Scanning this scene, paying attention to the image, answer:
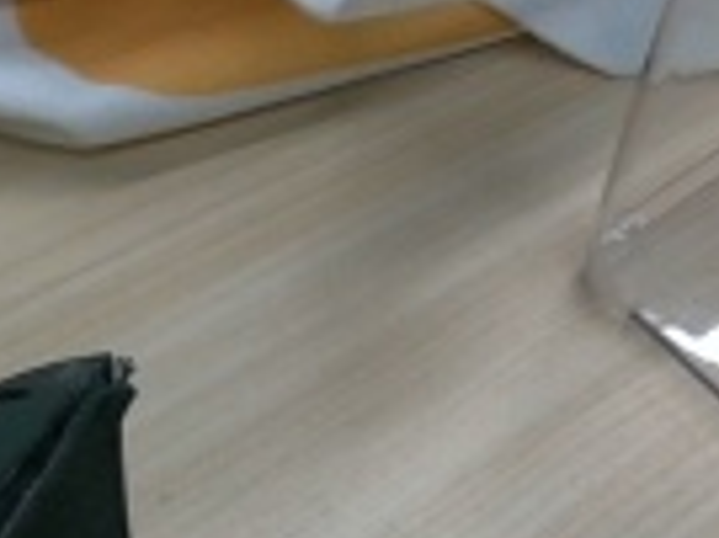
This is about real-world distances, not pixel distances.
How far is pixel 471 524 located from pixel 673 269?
0.057 m

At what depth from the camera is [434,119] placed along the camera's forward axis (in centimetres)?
20.2

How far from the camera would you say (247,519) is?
153 mm

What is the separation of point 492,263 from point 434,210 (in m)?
0.014

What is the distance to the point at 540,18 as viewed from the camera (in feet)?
0.683

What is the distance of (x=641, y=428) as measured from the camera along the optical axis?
0.540 feet

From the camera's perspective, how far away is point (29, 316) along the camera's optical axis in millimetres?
171

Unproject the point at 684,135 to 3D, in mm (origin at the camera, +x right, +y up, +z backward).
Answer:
(57, 23, -200)

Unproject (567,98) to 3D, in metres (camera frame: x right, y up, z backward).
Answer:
(0.038, 0.030, -0.208)

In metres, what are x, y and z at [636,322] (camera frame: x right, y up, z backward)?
(0.043, -0.008, -0.176)

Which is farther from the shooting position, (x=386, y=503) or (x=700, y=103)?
(x=700, y=103)

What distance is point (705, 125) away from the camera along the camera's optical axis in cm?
20.3

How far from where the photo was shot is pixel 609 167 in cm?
19.5

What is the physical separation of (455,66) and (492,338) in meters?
0.060

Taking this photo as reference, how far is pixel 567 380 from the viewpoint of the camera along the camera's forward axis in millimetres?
169

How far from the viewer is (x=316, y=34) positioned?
194mm

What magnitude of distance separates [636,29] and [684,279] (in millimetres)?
56

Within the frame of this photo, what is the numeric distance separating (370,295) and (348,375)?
0.050 ft

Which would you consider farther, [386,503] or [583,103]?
[583,103]

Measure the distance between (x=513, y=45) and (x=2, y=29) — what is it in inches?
3.56
